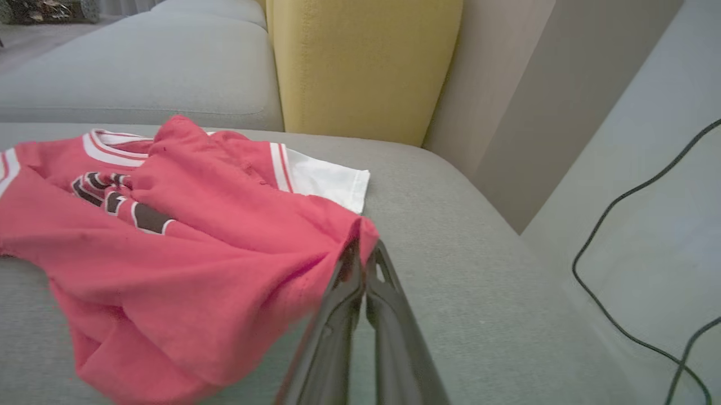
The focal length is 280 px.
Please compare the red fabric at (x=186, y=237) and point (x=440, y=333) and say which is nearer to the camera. The red fabric at (x=186, y=237), I think.
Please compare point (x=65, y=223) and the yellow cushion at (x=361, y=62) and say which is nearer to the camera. Point (x=65, y=223), I think.
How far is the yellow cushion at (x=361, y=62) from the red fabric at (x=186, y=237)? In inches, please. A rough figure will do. They're about 18 in apart.
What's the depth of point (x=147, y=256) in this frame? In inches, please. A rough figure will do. 6 in from the camera.
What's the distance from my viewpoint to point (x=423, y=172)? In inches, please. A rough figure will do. 17 in from the camera.
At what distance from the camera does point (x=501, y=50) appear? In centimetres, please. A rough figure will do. It's 45 cm away.
